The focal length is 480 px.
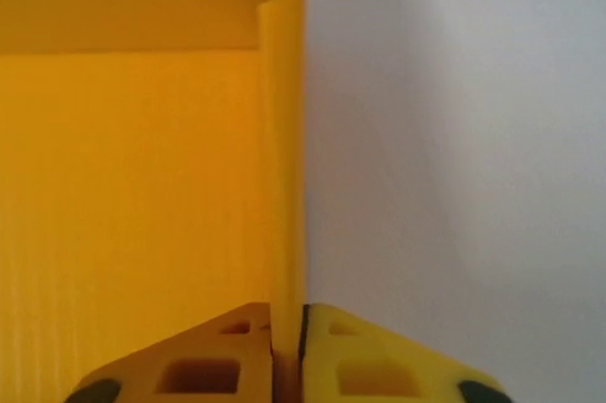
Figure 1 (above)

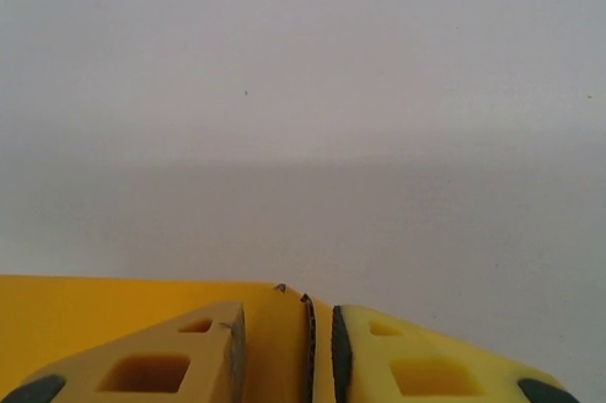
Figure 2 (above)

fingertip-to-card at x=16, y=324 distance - 8.6 cm
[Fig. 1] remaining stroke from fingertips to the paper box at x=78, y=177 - 3.6 cm
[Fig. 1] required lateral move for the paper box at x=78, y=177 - left
